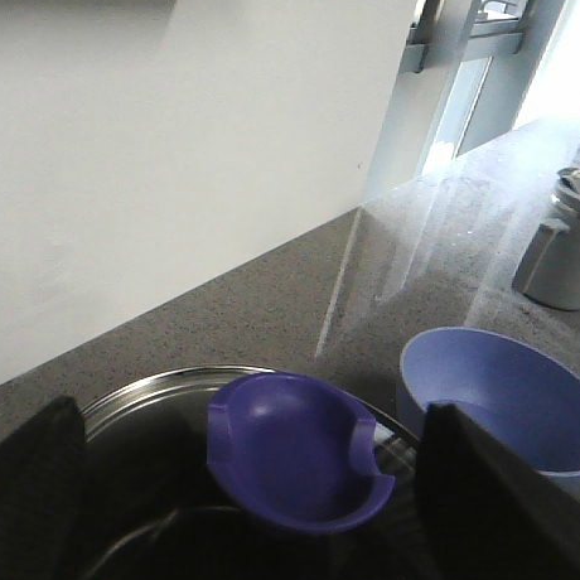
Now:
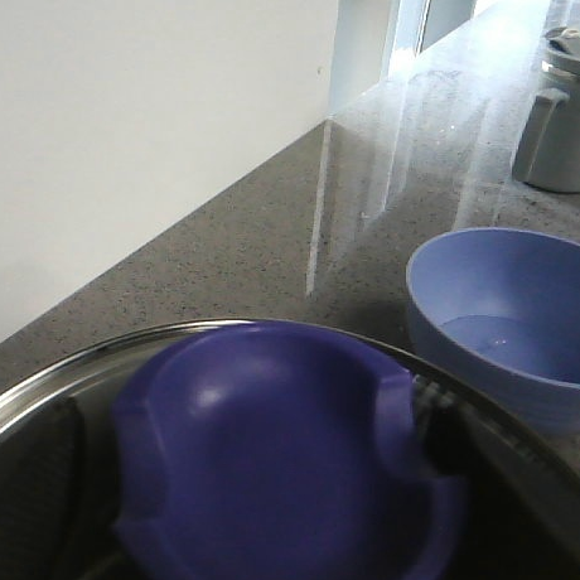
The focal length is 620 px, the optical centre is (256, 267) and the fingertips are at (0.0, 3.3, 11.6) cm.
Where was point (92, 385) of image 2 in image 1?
[175, 394]
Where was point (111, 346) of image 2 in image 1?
[186, 372]
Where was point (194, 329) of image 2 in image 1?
[245, 370]
